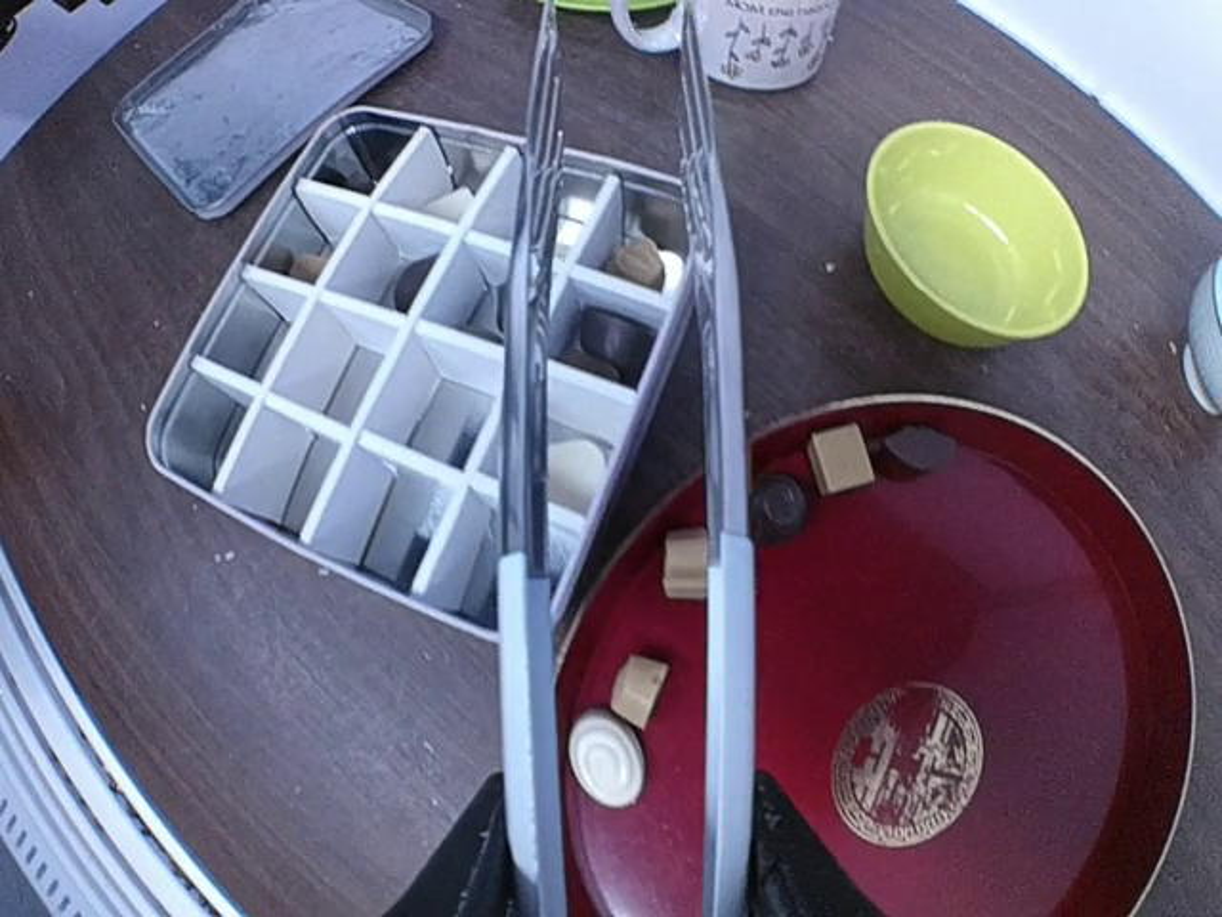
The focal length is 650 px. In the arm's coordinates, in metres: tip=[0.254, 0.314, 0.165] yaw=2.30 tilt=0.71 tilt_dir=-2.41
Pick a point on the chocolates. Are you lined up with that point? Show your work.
Chocolates: at (686, 564)
Going straight down, the gripper lands at: (632, 715)
Gap right in the picture ≈ 0.020 m
Gap up in the picture ≈ 0.054 m
Picture right, in the arm's axes = (cos(yaw), sin(yaw)) = (cos(2.30), sin(2.30)) = (-0.666, 0.746)
Picture up, in the arm's axes = (-sin(yaw), cos(yaw)) = (-0.746, -0.666)
Move = gap right × picture right + gap up × picture up = 0.020 × (-0.666, 0.746) + 0.054 × (-0.746, -0.666) = (-0.054, -0.021) m
Goal = tip + move = (0.254, 0.314) + (-0.054, -0.021) = (0.200, 0.293) m
Distance to move = √((-0.054)² + (-0.021)²) = 0.058 m
Lined up (within 0.02 m)? 0.058 ≥ 0.02, so no
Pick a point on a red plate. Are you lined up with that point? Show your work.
Red plate: at (1032, 631)
Going straight down, the gripper lands at: (632, 715)
Gap right in the picture ≈ 0.178 m
Gap up in the picture ≈ 0.018 m
Picture right, in the arm's axes = (cos(yaw), sin(yaw)) = (cos(2.30), sin(2.30)) = (-0.666, 0.746)
Picture up, in the arm's axes = (-sin(yaw), cos(yaw)) = (-0.746, -0.666)
Move = gap right × picture right + gap up × picture up = 0.178 × (-0.666, 0.746) + 0.018 × (-0.746, -0.666) = (-0.132, 0.121) m
Goal = tip + move = (0.254, 0.314) + (-0.132, 0.121) = (0.122, 0.435) m
Distance to move = √((-0.132)² + 0.121²) = 0.179 m
Lined up (within 0.02 m)? 0.179 ≥ 0.02, so no
